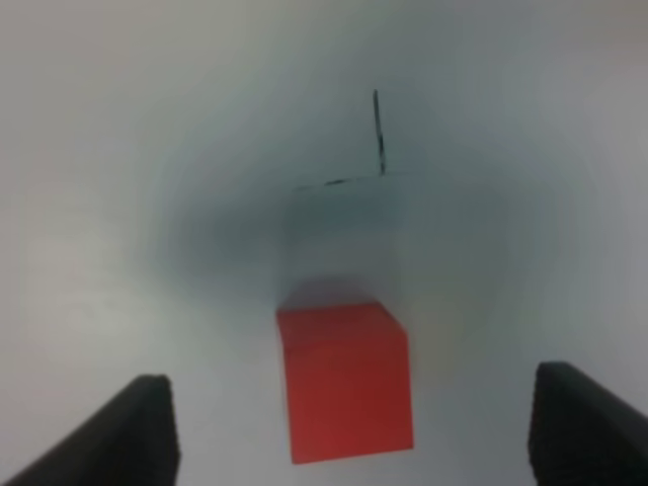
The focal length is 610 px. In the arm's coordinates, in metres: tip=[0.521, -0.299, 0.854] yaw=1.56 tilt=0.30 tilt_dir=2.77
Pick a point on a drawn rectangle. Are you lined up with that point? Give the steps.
Drawn rectangle: pixel (379, 167)
Where the gripper would land: (301, 295)
Offset right in the image ≈ 0.029 m
Offset up in the image ≈ 0.047 m
Image right, in the arm's axes = (cos(yaw), sin(yaw)) = (cos(1.56), sin(1.56)) = (0.011, 1.000)
Image up, in the arm's axes = (-sin(yaw), cos(yaw)) = (-1.000, 0.011)
Move = offset right · image right + offset up · image up = 0.029 · (0.011, 1.000) + 0.047 · (-1.000, 0.011) = (-0.047, 0.030) m
Target = tip + move = (0.521, -0.299) + (-0.047, 0.030) = (0.474, -0.269) m
Distance to move = √((-0.047)² + 0.030²) = 0.056 m
Lined up (within 0.02 m)? 0.056 ≥ 0.02, so no
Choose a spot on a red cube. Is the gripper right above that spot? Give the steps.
Red cube: pixel (347, 379)
Where the gripper would land: (301, 295)
Offset right in the image ≈ 0.011 m
Offset up in the image ≈ -0.021 m
Image right, in the arm's axes = (cos(yaw), sin(yaw)) = (cos(1.56), sin(1.56)) = (0.011, 1.000)
Image up, in the arm's axes = (-sin(yaw), cos(yaw)) = (-1.000, 0.011)
Move = offset right · image right + offset up · image up = 0.011 · (0.011, 1.000) + (-0.021) · (-1.000, 0.011) = (0.021, 0.011) m
Target = tip + move = (0.521, -0.299) + (0.021, 0.011) = (0.542, -0.288) m
Distance to move = √(0.021² + 0.011²) = 0.024 m
Lined up (within 0.02 m)? 0.024 ≥ 0.02, so no
